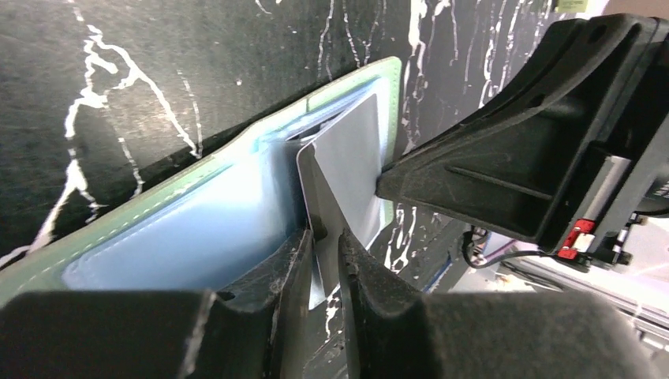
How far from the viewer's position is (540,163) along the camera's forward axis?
15.3 centimetres

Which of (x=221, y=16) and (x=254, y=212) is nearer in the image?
(x=221, y=16)

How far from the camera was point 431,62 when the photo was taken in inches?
8.01

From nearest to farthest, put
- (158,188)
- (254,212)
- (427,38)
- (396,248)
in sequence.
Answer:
(158,188)
(254,212)
(427,38)
(396,248)

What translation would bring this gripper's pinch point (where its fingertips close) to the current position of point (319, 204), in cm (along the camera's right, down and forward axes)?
(-0.1, -1.3, -0.8)

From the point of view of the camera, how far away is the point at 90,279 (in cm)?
8.9

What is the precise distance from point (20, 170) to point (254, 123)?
62 millimetres

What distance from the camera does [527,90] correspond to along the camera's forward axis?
0.525 feet

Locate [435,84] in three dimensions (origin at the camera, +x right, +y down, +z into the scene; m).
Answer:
(0.069, -0.069, 0.217)

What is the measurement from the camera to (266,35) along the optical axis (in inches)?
4.31

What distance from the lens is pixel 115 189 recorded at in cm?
8.9

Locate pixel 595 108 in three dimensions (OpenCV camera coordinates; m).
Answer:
(0.108, -0.034, 0.136)

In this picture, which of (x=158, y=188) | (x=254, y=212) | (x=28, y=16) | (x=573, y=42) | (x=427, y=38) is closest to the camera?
(x=28, y=16)

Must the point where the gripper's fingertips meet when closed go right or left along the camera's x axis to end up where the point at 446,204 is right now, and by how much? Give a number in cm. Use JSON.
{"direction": "right", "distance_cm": 6.0}

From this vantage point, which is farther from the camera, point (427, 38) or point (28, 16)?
point (427, 38)

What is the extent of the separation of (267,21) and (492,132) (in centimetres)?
10.6

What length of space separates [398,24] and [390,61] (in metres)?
0.019

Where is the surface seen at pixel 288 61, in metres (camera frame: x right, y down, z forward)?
(-0.014, -0.046, 0.120)

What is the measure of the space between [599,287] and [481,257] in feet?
1.310

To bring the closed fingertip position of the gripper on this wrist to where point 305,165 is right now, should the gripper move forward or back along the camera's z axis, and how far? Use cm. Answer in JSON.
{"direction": "back", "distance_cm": 2.1}

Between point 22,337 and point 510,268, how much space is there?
34.38 inches

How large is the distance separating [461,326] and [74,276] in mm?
95

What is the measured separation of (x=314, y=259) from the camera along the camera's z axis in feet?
0.496

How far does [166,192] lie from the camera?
0.317ft

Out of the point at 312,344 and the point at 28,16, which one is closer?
the point at 28,16

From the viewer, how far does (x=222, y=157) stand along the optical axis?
10.7cm

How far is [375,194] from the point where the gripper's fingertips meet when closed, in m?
0.044
